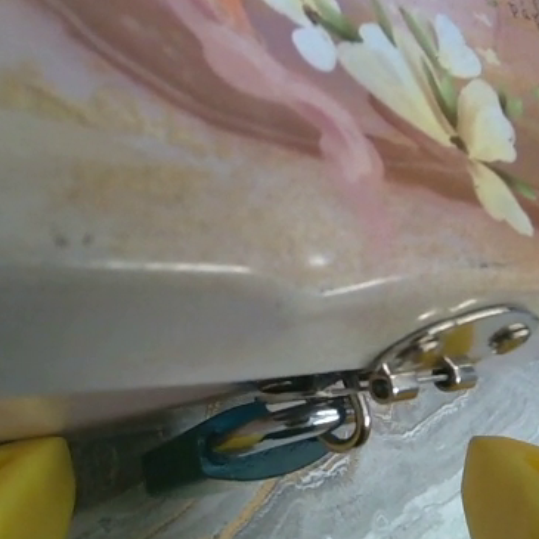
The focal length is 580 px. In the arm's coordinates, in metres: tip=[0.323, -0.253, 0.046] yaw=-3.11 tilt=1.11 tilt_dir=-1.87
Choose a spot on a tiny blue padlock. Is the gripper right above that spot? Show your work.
Tiny blue padlock: pixel (229, 446)
Where the gripper would land: (266, 469)
Error right in the image ≈ -0.006 m
Error up in the image ≈ 0.003 m
Image right, in the arm's axes = (cos(yaw), sin(yaw)) = (cos(-3.11), sin(-3.11)) = (-1.000, -0.032)
Image up, in the arm's axes = (-sin(yaw), cos(yaw)) = (0.032, -1.000)
Move = error right * image right + error up * image up = -0.006 * (-1.000, -0.032) + 0.003 * (0.032, -1.000) = (0.006, -0.003) m
New position = tip + move = (0.323, -0.253) + (0.006, -0.003) = (0.329, -0.256) m
Length of the move = sqrt(0.006^2 + (-0.003)^2) = 0.007 m
Lined up (within 0.02 m)? 0.007 < 0.02, so yes
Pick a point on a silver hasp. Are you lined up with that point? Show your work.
Silver hasp: pixel (451, 347)
Where the gripper would land: (266, 469)
Error right in the image ≈ 0.000 m
Error up in the image ≈ 0.006 m
Image right, in the arm's axes = (cos(yaw), sin(yaw)) = (cos(-3.11), sin(-3.11)) = (-1.000, -0.032)
Image up, in the arm's axes = (-sin(yaw), cos(yaw)) = (0.032, -1.000)
Move = error right * image right + error up * image up = 0.000 * (-1.000, -0.032) + 0.006 * (0.032, -1.000) = (0.000, -0.006) m
New position = tip + move = (0.323, -0.253) + (0.000, -0.006) = (0.323, -0.259) m
Length of the move = sqrt(0.000^2 + (-0.006)^2) = 0.006 m
Lined up (within 0.02 m)? 0.006 < 0.02, so yes
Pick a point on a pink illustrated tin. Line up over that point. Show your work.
Pink illustrated tin: pixel (148, 118)
Where the gripper would land: (266, 469)
Error right in the image ≈ -0.045 m
Error up in the image ≈ 0.005 m
Image right, in the arm's axes = (cos(yaw), sin(yaw)) = (cos(-3.11), sin(-3.11)) = (-1.000, -0.032)
Image up, in the arm's axes = (-sin(yaw), cos(yaw)) = (0.032, -1.000)
Move = error right * image right + error up * image up = -0.045 * (-1.000, -0.032) + 0.005 * (0.032, -1.000) = (0.045, -0.004) m
New position = tip + move = (0.323, -0.253) + (0.045, -0.004) = (0.368, -0.257) m
Length of the move = sqrt(0.045^2 + (-0.004)^2) = 0.045 m
Already lined up (within 0.02 m)? 0.045 >= 0.02, so no
